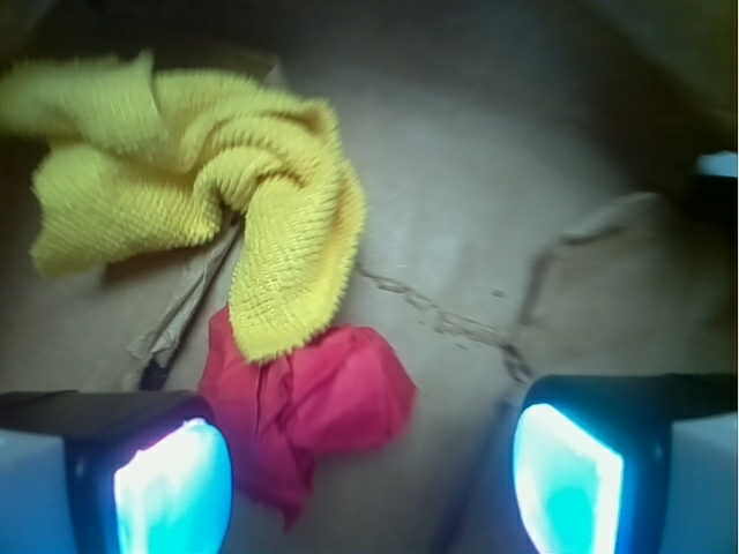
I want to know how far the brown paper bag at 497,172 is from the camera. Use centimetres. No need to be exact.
The camera is 13 cm from the brown paper bag at 497,172.
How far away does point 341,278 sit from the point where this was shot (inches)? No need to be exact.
About 4 in from the camera.
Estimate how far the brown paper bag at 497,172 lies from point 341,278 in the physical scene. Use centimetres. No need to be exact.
It's about 8 cm.
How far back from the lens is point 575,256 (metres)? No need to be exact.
Around 0.12 m.
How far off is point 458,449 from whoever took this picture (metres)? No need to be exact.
Approximately 0.12 m.
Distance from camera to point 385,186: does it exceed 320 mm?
no
